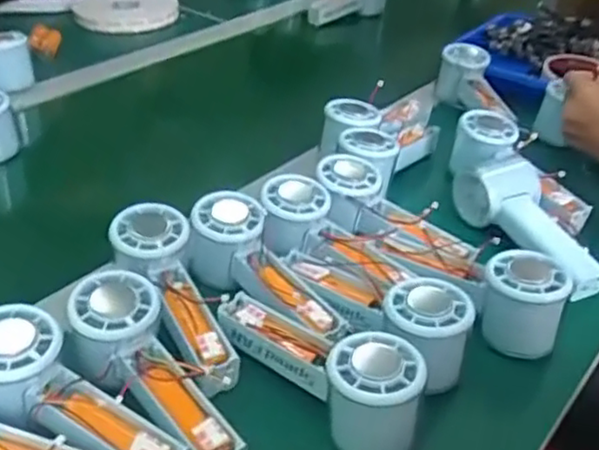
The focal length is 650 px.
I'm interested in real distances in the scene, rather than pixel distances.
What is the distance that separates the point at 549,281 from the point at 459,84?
1.331 feet

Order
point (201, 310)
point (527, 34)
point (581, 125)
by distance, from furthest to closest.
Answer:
point (527, 34), point (581, 125), point (201, 310)

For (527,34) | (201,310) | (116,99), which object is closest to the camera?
(201,310)

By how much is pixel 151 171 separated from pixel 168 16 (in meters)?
0.419

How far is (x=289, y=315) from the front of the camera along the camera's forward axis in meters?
0.456

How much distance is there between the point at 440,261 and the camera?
20.28 inches

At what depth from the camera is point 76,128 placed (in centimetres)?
120.9

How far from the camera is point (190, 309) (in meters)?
0.448

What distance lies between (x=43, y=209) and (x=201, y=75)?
0.426m

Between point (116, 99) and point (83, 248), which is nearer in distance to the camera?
point (116, 99)

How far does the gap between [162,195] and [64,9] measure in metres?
0.501

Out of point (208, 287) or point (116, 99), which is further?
point (116, 99)

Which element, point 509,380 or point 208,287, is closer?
point 509,380

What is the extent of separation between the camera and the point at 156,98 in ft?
4.156

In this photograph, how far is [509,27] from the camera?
3.141 ft

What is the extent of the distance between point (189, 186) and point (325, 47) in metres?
0.443

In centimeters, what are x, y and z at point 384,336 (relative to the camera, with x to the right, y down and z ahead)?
(5.2, 6.9, 40.9)

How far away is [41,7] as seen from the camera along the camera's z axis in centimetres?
100.2

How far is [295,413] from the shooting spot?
0.426 meters

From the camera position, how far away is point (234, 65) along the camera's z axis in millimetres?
1226

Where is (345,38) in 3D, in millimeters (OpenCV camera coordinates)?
(82, -333, 1164)

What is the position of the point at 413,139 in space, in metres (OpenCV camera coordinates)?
(0.119, -0.089, 0.686)

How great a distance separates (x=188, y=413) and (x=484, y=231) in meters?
0.329
